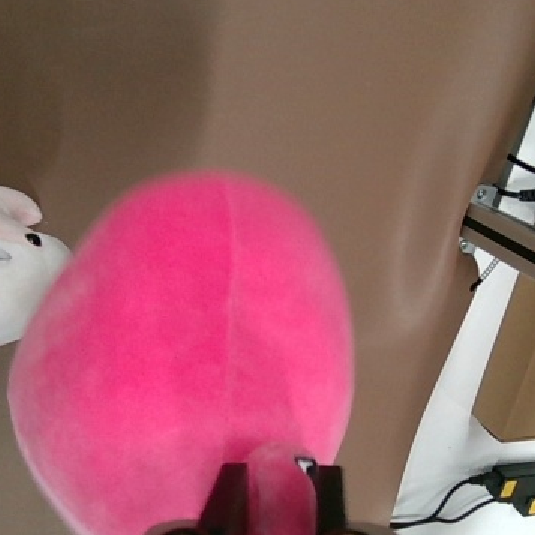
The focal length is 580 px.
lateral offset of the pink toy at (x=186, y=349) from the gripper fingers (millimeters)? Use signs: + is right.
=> -32
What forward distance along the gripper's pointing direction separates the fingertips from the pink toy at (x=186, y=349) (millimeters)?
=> 24
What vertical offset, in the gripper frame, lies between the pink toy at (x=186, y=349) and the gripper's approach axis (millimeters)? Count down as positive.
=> -46
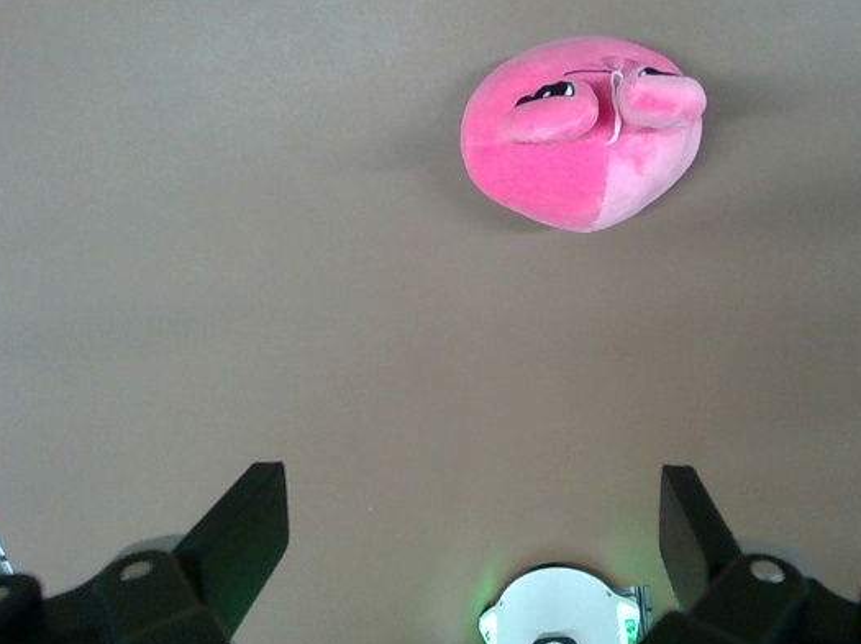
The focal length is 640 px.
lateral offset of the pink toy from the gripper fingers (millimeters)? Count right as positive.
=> +53
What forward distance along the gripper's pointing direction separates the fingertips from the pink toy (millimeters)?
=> 246
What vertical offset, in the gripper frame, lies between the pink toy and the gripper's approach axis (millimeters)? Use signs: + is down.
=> -128
